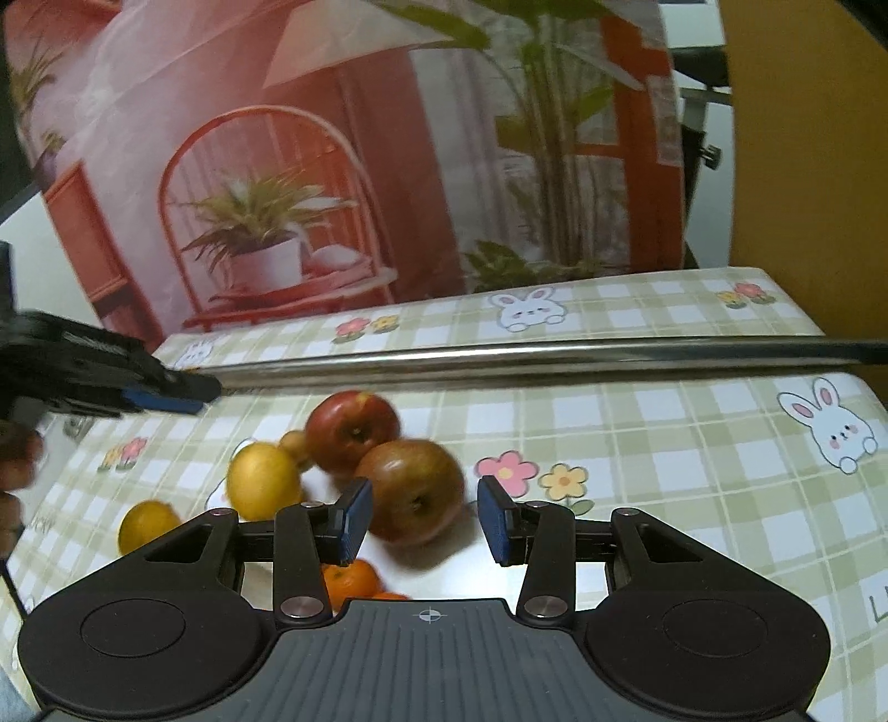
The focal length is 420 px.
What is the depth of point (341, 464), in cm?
26.7
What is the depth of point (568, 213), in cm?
58.0
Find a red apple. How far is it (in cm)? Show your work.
Location: (349, 422)
Edge pixels: (311, 458), (384, 400)
Span in pixels = sqrt((384 - 311)^2 + (458 - 400)^2) = 93 px
Real span: about 6.4 cm
Distance from the camera = focal length * real span / span in pixels = 420 * 6.4 / 93 = 28.9 cm
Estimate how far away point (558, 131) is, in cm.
50.0
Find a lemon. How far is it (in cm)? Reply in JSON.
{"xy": [263, 485], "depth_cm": 24.8}
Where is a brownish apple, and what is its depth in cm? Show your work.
Location: (417, 482)
Edge pixels: (399, 439), (426, 541)
Span in pixels = sqrt((426 - 399)^2 + (541 - 439)^2) = 106 px
Real span: about 6.0 cm
Distance from the camera = focal length * real span / span in pixels = 420 * 6.0 / 106 = 23.8 cm
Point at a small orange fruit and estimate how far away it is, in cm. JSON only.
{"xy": [356, 580], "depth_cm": 20.4}
